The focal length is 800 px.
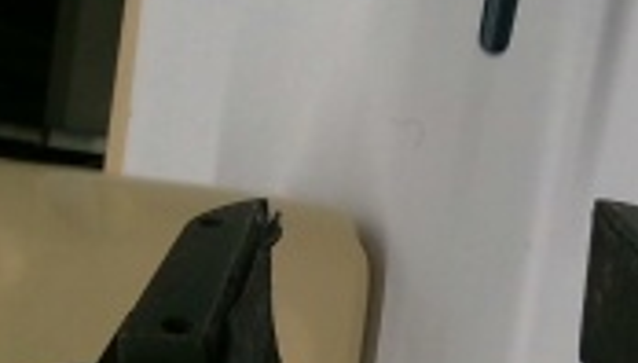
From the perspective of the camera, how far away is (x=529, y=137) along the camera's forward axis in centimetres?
19.1

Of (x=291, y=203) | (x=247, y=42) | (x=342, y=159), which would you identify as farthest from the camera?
(x=247, y=42)

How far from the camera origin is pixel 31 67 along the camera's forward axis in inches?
78.30

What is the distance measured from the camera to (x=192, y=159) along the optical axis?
1.192 ft

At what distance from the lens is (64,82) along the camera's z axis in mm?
1738

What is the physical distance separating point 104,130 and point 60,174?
5.363 feet

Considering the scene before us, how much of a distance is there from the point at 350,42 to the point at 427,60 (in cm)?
4.3

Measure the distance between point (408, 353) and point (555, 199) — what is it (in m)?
0.065

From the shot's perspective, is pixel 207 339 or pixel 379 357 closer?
pixel 207 339

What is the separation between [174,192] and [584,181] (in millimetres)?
99

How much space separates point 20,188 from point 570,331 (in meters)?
0.126

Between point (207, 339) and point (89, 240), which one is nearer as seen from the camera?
point (207, 339)

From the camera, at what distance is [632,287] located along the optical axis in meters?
0.091

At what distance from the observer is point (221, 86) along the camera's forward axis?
0.346m

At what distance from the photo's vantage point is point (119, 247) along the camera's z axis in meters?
0.186

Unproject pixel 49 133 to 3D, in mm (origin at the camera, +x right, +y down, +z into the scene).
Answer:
(-538, -92, 1662)

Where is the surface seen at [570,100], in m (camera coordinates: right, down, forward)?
(0.058, -0.018, 0.182)

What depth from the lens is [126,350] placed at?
0.076 m

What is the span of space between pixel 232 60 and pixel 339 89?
86 millimetres

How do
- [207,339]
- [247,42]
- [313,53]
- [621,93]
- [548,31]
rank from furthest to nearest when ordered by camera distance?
1. [247,42]
2. [313,53]
3. [548,31]
4. [621,93]
5. [207,339]

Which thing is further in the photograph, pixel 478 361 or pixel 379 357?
pixel 379 357

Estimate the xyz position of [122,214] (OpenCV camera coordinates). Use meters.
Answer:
(-0.045, 0.008, 0.190)

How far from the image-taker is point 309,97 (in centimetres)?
28.2
